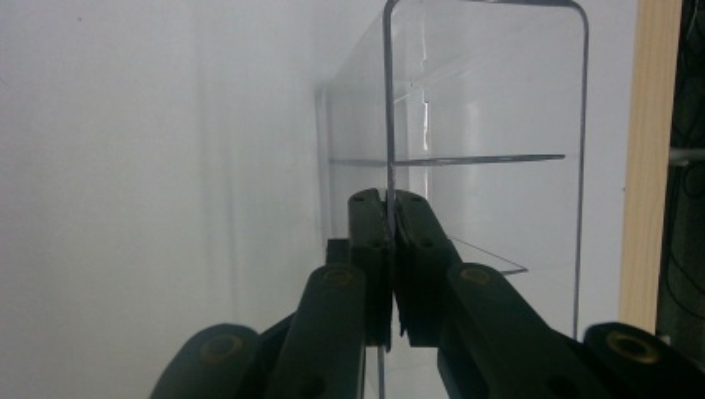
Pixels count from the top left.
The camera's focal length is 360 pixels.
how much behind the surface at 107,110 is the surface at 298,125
The surface at 298,125 is 3.2 centimetres farther back.
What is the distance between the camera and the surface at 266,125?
Close to 18.4 centimetres.
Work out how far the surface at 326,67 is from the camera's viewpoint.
Roughly 19.3 centimetres.
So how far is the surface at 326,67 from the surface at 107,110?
10.5 centimetres or so.
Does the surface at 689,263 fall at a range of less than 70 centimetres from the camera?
No.
